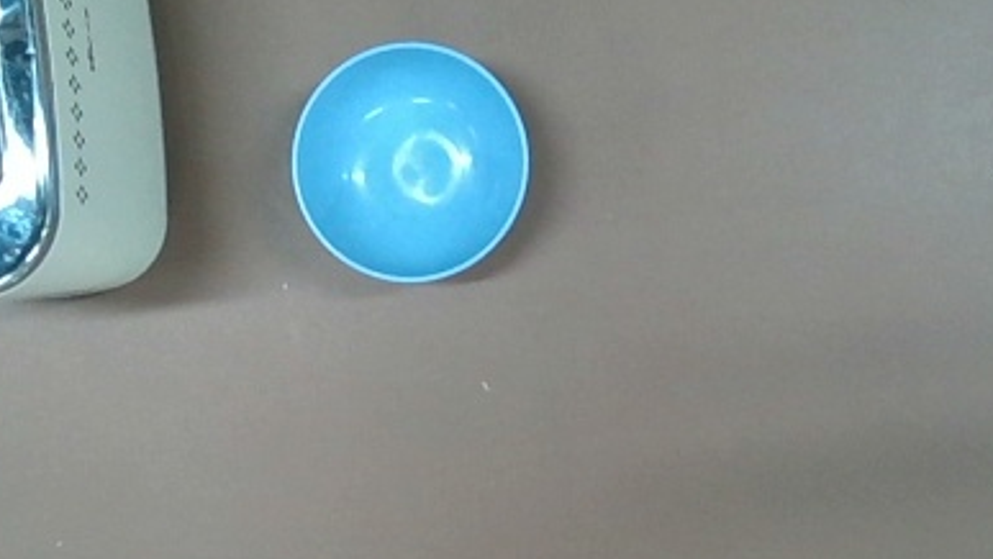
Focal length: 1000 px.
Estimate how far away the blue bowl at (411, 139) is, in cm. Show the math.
True size ~ 13.5 cm
Edges: (410, 44), (410, 280)
Size in the image = 280 - 44 = 236 px
Distance = focal length * true size / size in the image = 1000 * 13.5 / 236 = 57.2 cm
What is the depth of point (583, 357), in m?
0.620
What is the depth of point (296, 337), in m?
0.626
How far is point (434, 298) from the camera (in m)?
0.621
